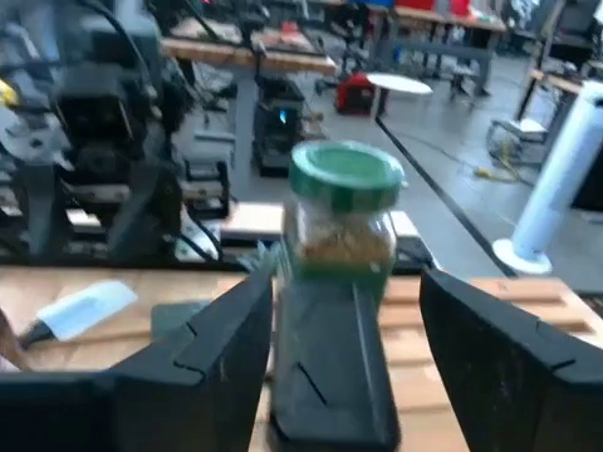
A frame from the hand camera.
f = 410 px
From the lens, pixel column 598, row 222 is about 2.6m away.
In the real scene, pixel column 598, row 222 and the tin at column 329, row 364 are separated by 3.2m, point to point.
The distance from the camera to the tin at column 329, row 364 is 0.1m.
As far as I can tell, pixel column 78, row 279 is 0.5m from the camera.
Looking at pixel column 540, row 363 and pixel column 470, row 143, what sits nearer the lens is pixel column 540, row 363.
The distance from the camera to pixel column 469, row 261 is 2.1m.
